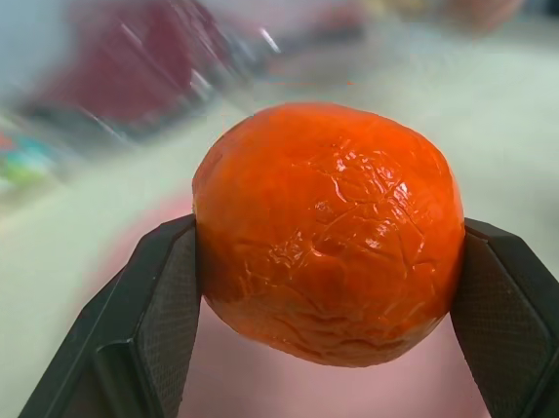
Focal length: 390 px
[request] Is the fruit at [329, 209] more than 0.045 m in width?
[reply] yes
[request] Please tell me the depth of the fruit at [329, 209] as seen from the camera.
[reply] It's 7.4 cm away.
